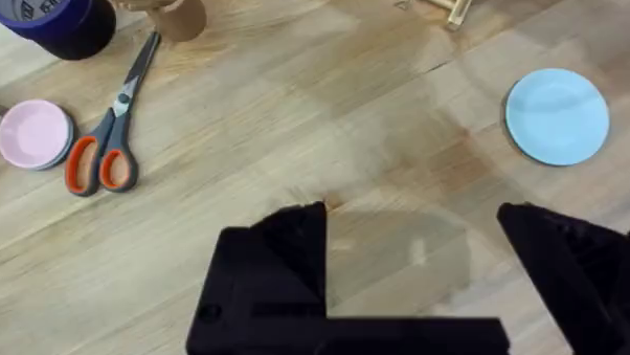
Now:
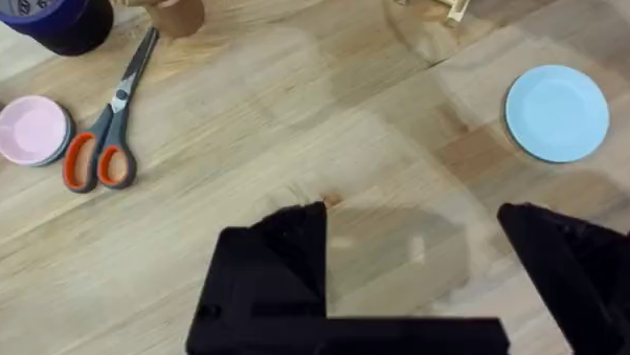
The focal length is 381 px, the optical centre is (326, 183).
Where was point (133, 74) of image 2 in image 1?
[135, 78]
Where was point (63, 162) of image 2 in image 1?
[65, 166]
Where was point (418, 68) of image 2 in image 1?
[417, 72]
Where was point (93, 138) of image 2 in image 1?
[95, 142]
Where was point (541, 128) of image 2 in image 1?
[542, 131]
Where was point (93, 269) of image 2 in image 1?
[95, 273]
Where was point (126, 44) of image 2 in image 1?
[128, 48]
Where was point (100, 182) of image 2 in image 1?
[102, 186]
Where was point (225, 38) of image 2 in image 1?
[226, 42]
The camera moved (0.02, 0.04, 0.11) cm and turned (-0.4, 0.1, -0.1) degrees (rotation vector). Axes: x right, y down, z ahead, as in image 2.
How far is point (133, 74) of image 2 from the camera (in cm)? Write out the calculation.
Match in image 1: (135, 78)
Lens distortion: small
With the camera's turn undone = (135, 78) rotated by (0.4, -0.1, 0.1) degrees = (134, 75)
Disparity in x = 134 - 133 = 1 px, too small to triangulate
Depth by eye: about 44.5 cm
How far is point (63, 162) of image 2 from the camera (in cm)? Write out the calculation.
Match in image 1: (65, 166)
Lens distortion: small
With the camera's turn undone = (65, 166) rotated by (0.4, -0.1, 0.1) degrees = (64, 163)
Disparity in x = 64 - 63 = 1 px, too small to triangulate
Depth by eye: about 43.5 cm
